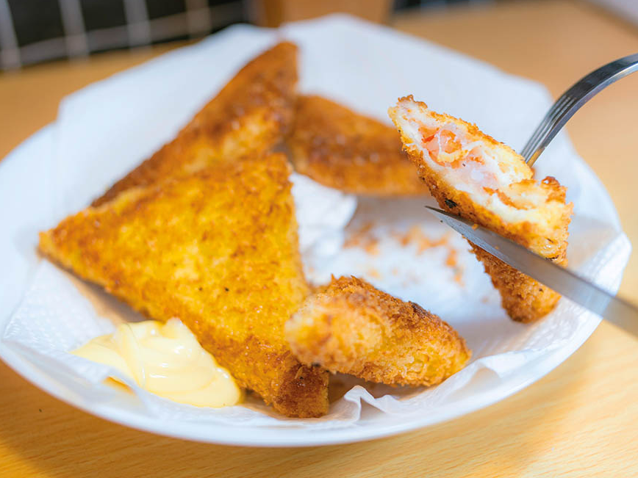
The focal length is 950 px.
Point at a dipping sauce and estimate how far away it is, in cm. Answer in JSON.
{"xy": [165, 363], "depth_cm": 27.9}
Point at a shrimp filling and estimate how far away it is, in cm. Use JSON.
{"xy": [464, 158], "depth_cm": 27.6}
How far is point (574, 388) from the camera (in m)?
0.30
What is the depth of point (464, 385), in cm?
26.7
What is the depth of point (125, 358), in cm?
27.8
